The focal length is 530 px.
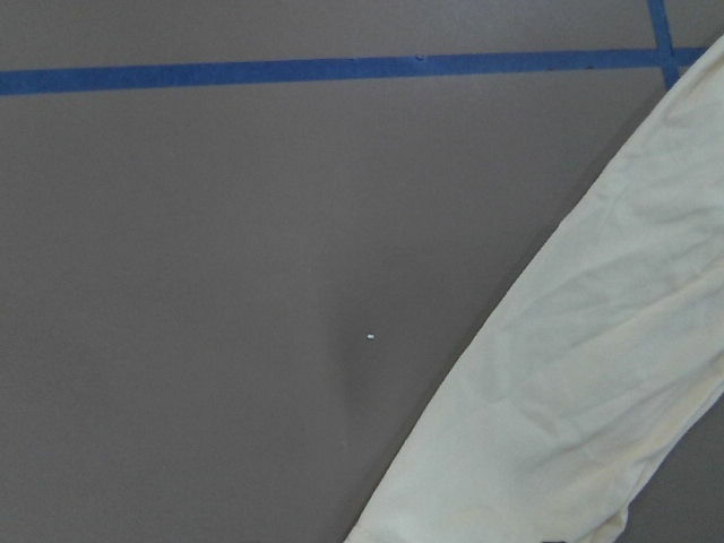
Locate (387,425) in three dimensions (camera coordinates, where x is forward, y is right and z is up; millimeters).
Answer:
(217, 10, -62)

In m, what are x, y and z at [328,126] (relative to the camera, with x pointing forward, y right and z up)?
(0.226, -0.015, 0.064)

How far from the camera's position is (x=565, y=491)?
0.227m

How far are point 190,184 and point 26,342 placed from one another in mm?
84

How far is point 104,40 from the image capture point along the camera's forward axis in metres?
0.211

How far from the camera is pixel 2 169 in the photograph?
0.649 ft

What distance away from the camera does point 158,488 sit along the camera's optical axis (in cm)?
19.7

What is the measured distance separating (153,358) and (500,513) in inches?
6.07

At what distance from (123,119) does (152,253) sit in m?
0.055

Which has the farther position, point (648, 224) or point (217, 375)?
point (648, 224)

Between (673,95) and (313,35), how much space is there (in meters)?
0.179

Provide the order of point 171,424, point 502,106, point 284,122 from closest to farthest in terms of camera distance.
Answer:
point 171,424, point 284,122, point 502,106

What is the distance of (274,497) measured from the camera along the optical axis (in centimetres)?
20.5

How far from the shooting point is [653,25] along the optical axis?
0.882ft

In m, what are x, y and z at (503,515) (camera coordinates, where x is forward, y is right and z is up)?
(0.219, 0.059, -0.100)

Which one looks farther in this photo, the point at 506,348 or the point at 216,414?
the point at 506,348

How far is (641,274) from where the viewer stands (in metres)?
0.246

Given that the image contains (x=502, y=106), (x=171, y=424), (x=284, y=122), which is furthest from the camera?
(x=502, y=106)

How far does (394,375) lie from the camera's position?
0.220 meters

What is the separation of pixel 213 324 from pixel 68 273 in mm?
57

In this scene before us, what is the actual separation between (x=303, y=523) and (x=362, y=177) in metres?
0.143

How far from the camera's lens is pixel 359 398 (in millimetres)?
216

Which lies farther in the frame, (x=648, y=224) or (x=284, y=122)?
(x=648, y=224)
